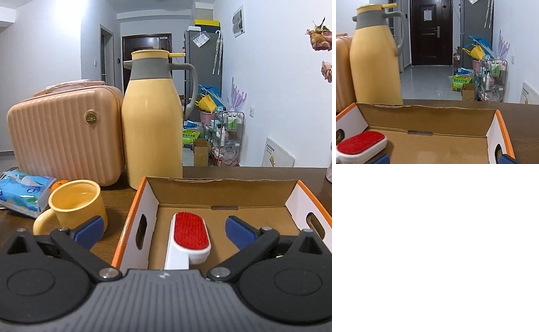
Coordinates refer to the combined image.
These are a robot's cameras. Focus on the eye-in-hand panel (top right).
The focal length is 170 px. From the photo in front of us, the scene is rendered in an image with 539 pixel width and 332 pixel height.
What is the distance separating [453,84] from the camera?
2.71m

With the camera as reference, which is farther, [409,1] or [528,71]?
[409,1]

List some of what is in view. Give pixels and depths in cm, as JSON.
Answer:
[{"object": "brush", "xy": [361, 144], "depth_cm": 23.8}]

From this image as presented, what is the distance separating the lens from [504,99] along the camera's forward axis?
76.32 inches

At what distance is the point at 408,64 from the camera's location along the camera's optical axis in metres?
4.54

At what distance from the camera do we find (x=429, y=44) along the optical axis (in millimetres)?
4500

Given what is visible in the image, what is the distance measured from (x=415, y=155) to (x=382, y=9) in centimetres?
37.2

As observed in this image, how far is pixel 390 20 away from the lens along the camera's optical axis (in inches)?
136.49

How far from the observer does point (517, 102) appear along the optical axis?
1.47m

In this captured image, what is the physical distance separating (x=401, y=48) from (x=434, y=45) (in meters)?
4.15

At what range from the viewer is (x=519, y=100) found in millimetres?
1411

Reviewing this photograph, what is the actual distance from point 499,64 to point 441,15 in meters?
3.00

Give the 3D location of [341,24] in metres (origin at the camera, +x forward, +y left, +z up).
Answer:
(2.461, 1.654, 1.102)

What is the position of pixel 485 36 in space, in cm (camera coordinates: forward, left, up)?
(274.6, -81.4, 82.5)

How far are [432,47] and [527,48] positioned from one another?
3.41 metres

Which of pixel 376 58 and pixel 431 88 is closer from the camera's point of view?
pixel 376 58

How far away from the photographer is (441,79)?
3.52 metres

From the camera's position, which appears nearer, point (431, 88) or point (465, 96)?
point (465, 96)
